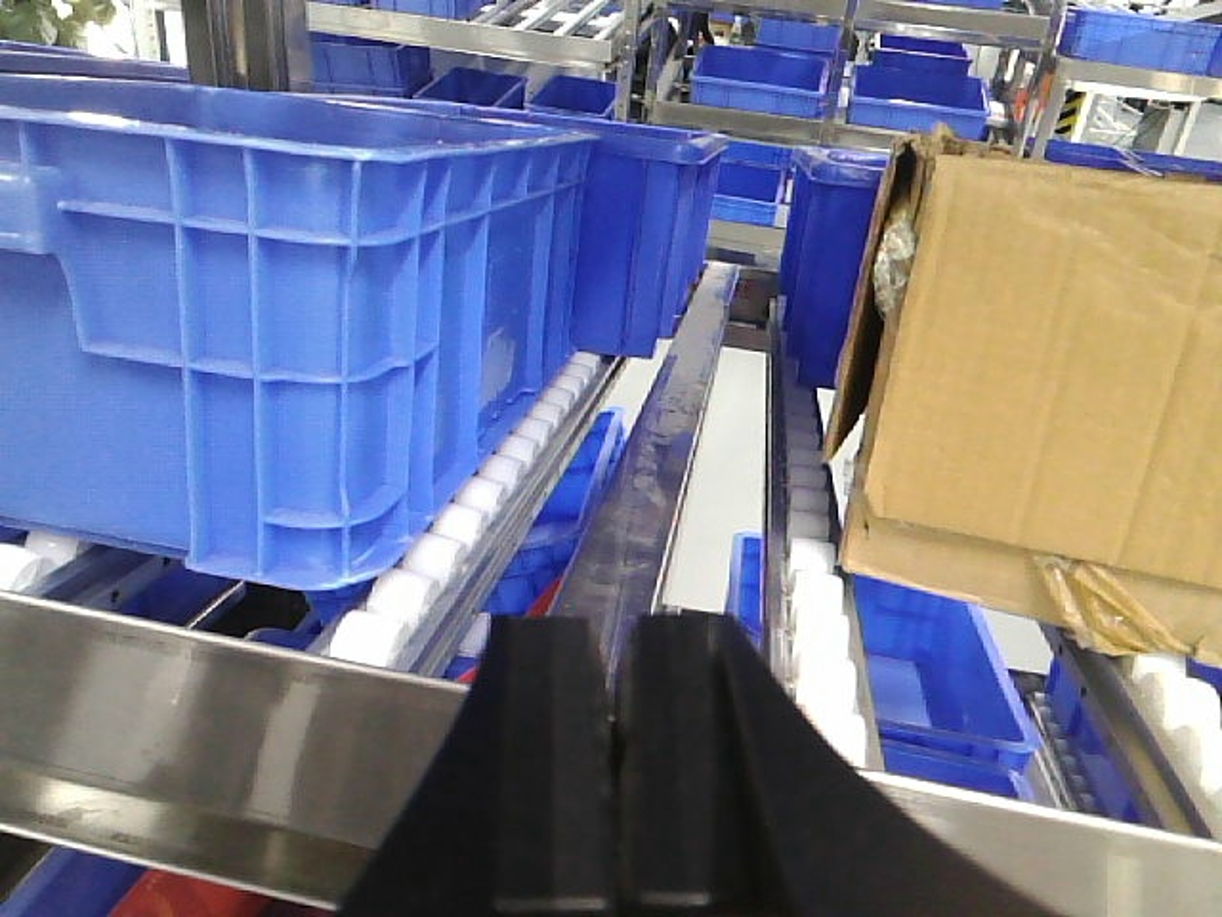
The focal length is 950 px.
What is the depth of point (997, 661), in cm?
101.9
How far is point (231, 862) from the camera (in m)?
0.316
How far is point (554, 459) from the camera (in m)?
0.606
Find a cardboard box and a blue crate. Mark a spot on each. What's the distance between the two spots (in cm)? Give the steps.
Cardboard box: pixel (1041, 365), depth: about 40.2 cm
Blue crate: pixel (270, 308), depth: about 33.3 cm
Difference in the image plane: about 29.9 cm
Depth difference = 40.2 - 33.3 = 6.9 cm
Distance = sqrt(difference in the image plane^2 + depth difference^2) = sqrt(29.9^2 + 6.9^2) = 30.7 cm
